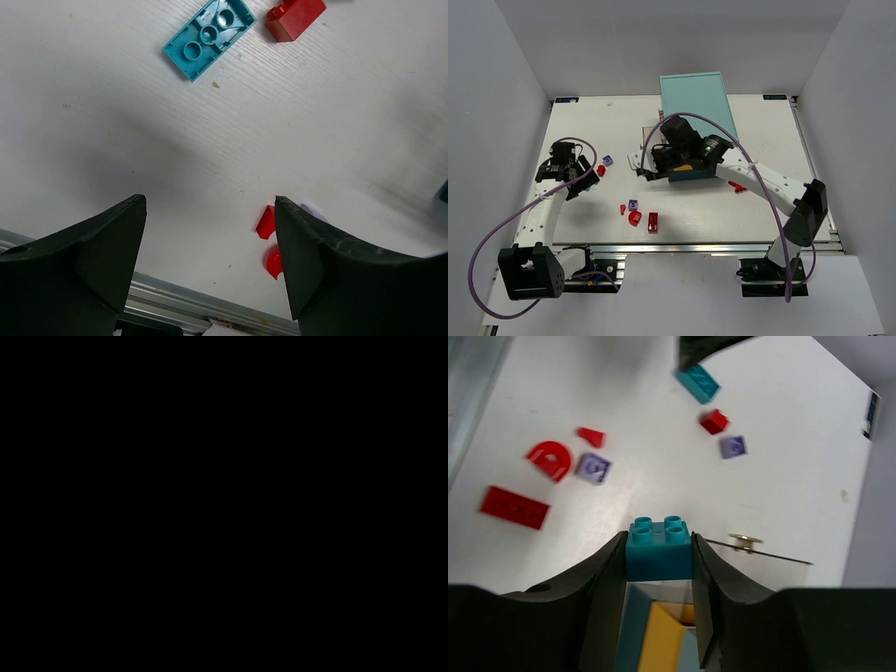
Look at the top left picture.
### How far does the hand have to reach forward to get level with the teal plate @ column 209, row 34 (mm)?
123 mm

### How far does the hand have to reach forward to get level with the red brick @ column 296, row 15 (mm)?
122 mm

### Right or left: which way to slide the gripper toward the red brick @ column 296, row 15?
Right

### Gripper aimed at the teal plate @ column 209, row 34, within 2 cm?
No

